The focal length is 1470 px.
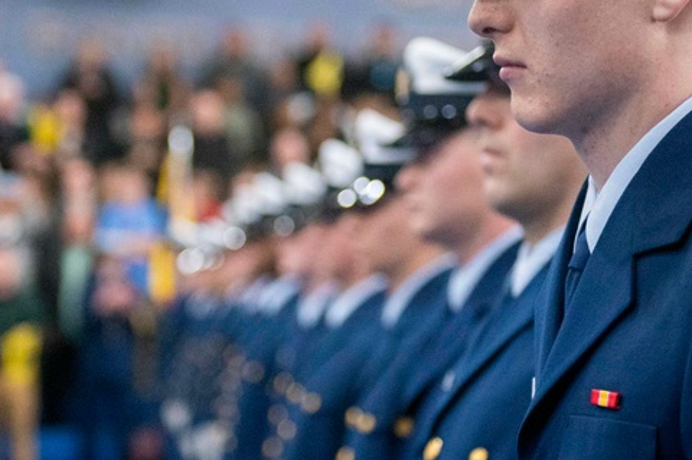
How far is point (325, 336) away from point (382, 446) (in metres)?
1.15

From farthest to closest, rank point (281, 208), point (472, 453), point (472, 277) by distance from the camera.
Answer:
1. point (281, 208)
2. point (472, 277)
3. point (472, 453)

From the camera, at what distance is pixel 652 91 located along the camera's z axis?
1.41 m

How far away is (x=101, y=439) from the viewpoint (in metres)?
11.2

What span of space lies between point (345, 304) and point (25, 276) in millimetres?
7582

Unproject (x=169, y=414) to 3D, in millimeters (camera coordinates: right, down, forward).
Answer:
(-1063, 1110, 8829)

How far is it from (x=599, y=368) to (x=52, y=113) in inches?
491

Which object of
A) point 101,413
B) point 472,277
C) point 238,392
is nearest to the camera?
point 472,277

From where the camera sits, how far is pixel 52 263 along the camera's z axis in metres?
11.5

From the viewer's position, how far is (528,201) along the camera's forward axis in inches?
90.0

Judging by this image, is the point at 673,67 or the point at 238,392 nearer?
the point at 673,67

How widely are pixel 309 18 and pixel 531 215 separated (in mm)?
13402

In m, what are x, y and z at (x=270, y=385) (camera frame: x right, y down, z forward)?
(-0.26, 0.53, 5.06)

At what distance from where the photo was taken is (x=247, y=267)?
8.01 metres

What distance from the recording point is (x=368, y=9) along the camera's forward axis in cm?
1551

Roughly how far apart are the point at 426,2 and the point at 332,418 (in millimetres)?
12234

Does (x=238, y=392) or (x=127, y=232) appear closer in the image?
(x=238, y=392)

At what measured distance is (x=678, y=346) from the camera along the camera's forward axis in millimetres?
1255

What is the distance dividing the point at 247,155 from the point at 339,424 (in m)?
9.20

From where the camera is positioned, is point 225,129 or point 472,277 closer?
point 472,277

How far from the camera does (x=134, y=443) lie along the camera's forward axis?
11207mm

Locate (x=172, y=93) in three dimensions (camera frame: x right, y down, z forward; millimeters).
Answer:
(-1582, -1248, 13316)

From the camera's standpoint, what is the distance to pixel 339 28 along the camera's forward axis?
15450mm
